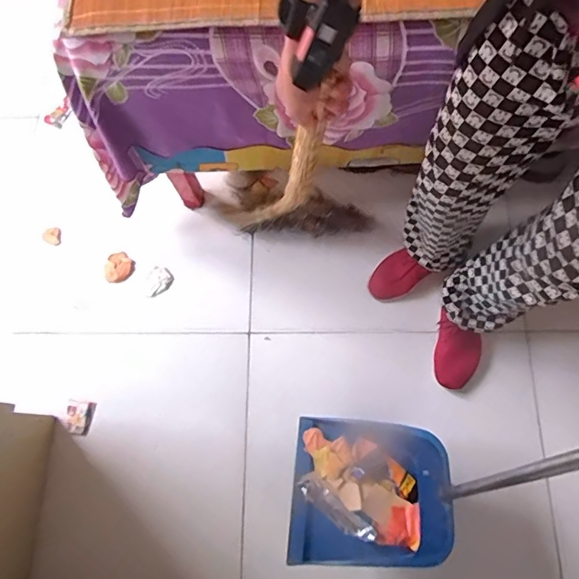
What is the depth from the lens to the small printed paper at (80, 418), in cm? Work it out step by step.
Edge pixels: (84, 401), (74, 435)
Actual size parallel to the image plane ≈ 7.8 cm
Apparent size = √((84 − 74)² + (435 − 401)²) = 35 px
Focal length ≈ 470 px
Depth = focal length × actual size / apparent size = 470 × 7.8 / 35 = 104.7 cm
